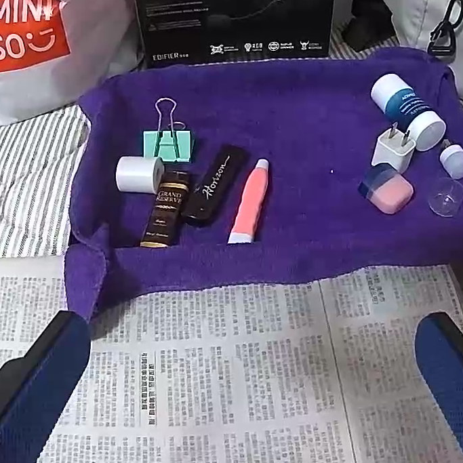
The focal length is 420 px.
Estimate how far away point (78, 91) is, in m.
0.394
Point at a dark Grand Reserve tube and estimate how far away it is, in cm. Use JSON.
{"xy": [164, 210], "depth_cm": 30.3}
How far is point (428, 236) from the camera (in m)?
0.256
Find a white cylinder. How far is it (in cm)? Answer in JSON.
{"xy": [138, 173], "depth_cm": 30.7}
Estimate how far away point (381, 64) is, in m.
0.386
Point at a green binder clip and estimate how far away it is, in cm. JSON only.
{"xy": [169, 142], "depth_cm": 34.2}
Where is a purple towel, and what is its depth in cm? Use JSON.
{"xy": [314, 108], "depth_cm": 39.0}
